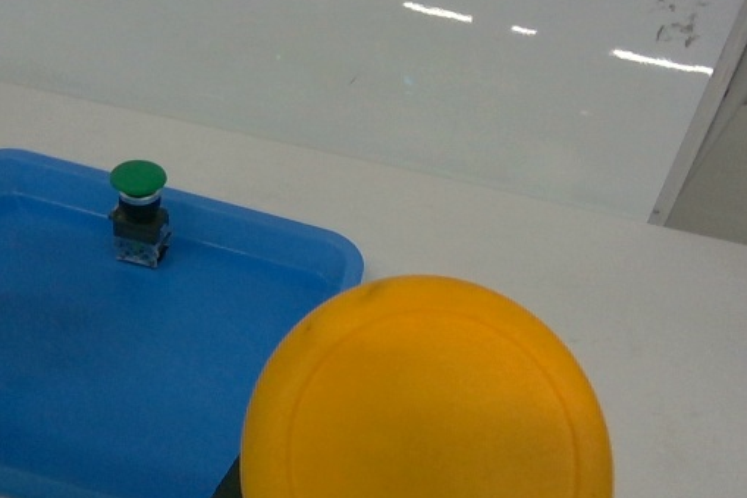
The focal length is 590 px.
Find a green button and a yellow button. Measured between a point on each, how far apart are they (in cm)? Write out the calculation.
Green button: pixel (137, 181), depth ≈ 39.9 cm
Yellow button: pixel (429, 448), depth ≈ 6.3 cm
Offset across the image ≈ 16.4 cm
Depth offset = 39.9 - 6.3 = 33.6 cm
Distance = √(offset across the image² + depth offset²) = √(16.4² + 33.6²) = 37.4 cm
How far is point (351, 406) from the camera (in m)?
0.064
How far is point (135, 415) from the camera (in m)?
0.352
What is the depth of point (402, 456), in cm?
6.3
